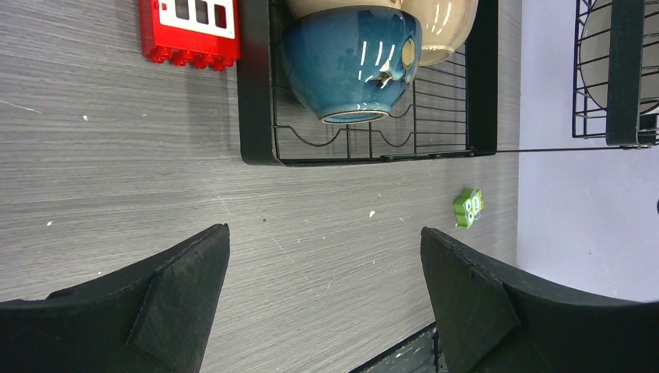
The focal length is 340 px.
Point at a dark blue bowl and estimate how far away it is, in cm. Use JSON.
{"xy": [350, 46], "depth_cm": 23.6}
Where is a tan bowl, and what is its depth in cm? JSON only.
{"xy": [444, 15], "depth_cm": 32.8}
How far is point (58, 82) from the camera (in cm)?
21.5
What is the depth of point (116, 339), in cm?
6.9
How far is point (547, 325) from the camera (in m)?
0.061
